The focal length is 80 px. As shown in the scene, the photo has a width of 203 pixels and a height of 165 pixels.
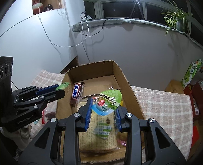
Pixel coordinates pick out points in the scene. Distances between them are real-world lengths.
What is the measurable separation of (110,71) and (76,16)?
0.69m

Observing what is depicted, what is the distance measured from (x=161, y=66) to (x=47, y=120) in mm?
746

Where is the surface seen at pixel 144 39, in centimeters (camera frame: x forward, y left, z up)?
(41.9, -29.1, 27.2)

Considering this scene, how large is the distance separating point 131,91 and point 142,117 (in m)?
0.06

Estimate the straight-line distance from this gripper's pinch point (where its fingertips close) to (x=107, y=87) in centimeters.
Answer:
12.0

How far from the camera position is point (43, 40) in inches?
14.14

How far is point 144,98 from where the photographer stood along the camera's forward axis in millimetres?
203

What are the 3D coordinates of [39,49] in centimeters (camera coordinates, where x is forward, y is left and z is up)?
(35.6, 39.9, 19.4)

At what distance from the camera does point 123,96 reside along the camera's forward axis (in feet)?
0.70

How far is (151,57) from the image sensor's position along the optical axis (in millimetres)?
482

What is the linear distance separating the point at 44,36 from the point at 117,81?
0.54 meters

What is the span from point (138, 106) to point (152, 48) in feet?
1.64

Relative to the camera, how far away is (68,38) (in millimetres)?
567

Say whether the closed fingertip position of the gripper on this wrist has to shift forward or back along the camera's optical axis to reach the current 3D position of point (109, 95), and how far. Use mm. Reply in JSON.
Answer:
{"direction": "back", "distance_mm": 24}

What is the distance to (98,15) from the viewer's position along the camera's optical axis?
922 millimetres

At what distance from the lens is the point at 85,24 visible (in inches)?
18.81

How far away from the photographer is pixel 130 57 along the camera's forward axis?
0.56 meters

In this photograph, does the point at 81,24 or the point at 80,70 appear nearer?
the point at 80,70

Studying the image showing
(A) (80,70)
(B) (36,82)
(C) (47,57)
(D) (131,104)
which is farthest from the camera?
(C) (47,57)

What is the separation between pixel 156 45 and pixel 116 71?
42.5 cm

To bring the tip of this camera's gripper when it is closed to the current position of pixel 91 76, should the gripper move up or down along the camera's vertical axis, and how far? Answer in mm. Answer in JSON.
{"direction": "up", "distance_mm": 49}

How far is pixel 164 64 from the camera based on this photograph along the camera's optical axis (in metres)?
0.47

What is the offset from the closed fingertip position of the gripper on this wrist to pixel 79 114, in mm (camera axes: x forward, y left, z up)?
(-52, 25, -1)

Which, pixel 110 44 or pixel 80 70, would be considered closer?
pixel 80 70

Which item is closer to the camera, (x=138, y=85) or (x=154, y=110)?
(x=154, y=110)

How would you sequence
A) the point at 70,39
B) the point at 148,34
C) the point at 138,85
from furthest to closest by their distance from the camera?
the point at 138,85
the point at 70,39
the point at 148,34

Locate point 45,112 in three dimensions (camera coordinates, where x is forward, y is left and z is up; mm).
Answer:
(178, 173, -98)
